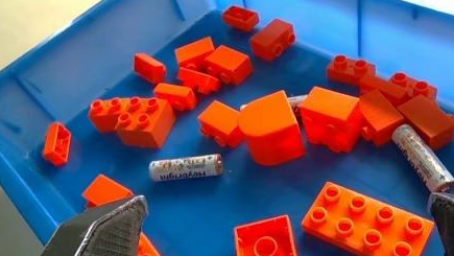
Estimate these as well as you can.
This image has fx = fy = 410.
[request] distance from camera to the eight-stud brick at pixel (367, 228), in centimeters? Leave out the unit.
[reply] 20.1
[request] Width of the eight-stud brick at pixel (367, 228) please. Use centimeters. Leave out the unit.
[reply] 2.9
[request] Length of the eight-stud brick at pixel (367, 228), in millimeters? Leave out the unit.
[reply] 57
